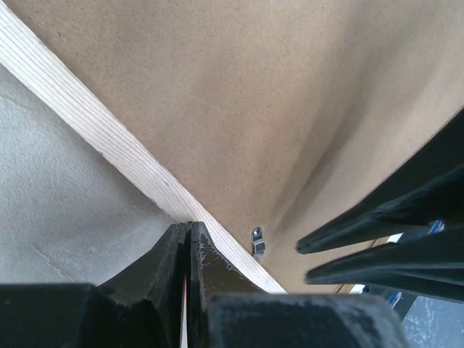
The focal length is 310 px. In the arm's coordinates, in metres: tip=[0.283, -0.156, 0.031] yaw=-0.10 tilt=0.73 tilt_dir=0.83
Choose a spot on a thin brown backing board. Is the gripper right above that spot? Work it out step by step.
Thin brown backing board: pixel (282, 97)
Spot straight below the gripper: (172, 215)
Offset right in the picture: about 0.065 m
Offset up in the picture: about 0.061 m
Picture right, in the arm's axes = (cos(yaw), sin(yaw)) = (cos(-0.10), sin(-0.10)) = (0.995, -0.100)
Picture up, in the arm's axes = (-sin(yaw), cos(yaw)) = (0.100, 0.995)
Move = offset right * picture right + offset up * picture up = 0.065 * (0.995, -0.100) + 0.061 * (0.100, 0.995) = (0.071, 0.054) m
Goal = tip + move = (0.283, -0.156) + (0.071, 0.054) = (0.354, -0.102) m
Distance to move = sqrt(0.071^2 + 0.054^2) = 0.089 m
Lined up (within 0.02 m)? 0.089 >= 0.02, so no
